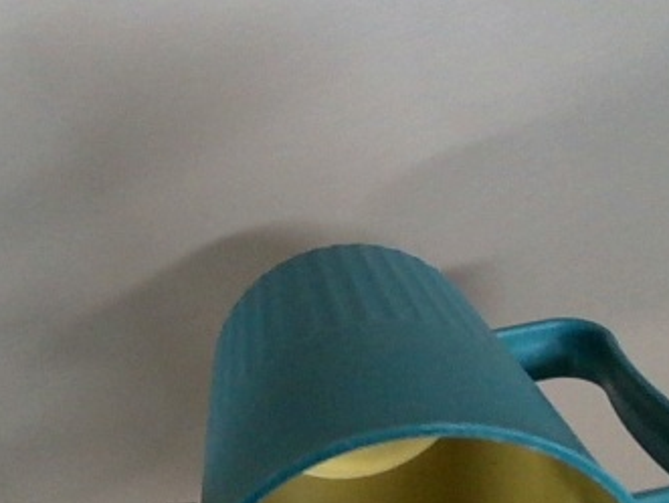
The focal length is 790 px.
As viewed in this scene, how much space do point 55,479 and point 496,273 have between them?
0.19 m

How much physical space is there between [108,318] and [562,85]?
0.17m

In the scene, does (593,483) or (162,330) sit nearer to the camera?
(593,483)

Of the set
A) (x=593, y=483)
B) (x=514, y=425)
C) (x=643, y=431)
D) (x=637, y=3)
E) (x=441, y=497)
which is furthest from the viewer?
(x=637, y=3)

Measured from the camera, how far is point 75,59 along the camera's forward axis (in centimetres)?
24.4

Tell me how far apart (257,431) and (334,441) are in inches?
0.76

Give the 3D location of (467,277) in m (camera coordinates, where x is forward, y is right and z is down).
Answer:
(0.286, 0.047, 0.009)

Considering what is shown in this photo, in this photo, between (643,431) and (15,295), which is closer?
(643,431)

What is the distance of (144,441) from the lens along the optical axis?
0.969 feet

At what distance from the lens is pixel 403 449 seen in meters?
0.23

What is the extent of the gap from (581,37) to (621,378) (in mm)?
120

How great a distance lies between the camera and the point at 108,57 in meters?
0.24

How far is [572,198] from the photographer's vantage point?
0.920ft

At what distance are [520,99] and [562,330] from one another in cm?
9.4

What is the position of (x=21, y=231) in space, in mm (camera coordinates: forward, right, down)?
(261, -108, -7)

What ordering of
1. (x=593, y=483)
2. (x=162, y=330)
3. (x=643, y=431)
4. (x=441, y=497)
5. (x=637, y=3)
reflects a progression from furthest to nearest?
(x=162, y=330), (x=637, y=3), (x=441, y=497), (x=643, y=431), (x=593, y=483)

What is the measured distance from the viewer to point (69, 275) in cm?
26.8

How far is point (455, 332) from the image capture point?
0.16 meters

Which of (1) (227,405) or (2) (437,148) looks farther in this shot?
(2) (437,148)

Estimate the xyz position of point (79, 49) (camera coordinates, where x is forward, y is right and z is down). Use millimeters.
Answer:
(243, -81, -64)

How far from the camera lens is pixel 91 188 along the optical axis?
25.9cm

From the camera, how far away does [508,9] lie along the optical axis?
0.836 ft
